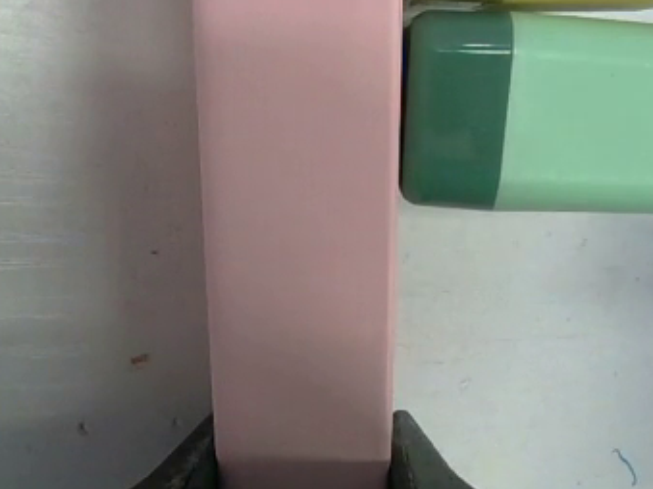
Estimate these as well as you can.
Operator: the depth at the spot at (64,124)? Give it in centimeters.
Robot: 12.3
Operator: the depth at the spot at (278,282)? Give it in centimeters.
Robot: 10.3
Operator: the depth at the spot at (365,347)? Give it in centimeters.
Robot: 10.6
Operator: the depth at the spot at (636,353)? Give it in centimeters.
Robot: 23.0
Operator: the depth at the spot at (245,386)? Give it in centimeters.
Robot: 10.7
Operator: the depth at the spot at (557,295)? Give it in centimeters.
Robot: 20.2
